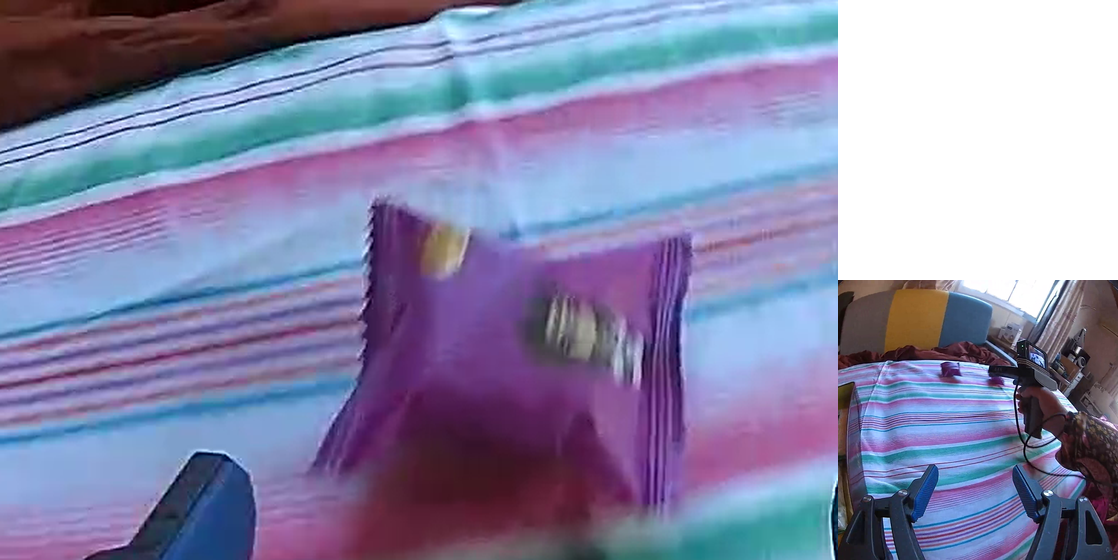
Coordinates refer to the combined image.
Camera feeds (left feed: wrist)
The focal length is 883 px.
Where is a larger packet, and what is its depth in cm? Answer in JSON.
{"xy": [518, 354], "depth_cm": 14.2}
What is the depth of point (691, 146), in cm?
21.1
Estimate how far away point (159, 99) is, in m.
0.25
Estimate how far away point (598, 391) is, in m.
0.14
